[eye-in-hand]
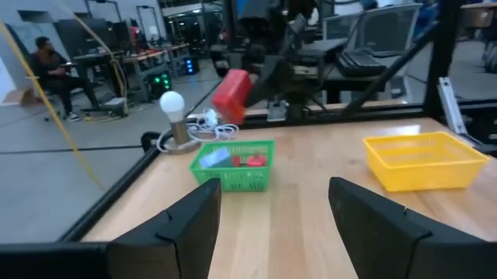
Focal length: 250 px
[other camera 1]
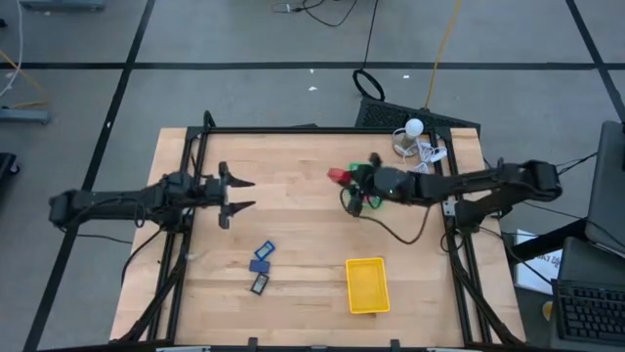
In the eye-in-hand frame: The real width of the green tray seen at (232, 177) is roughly 6.0 inches.
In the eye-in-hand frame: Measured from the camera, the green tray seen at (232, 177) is 17.8 inches away.
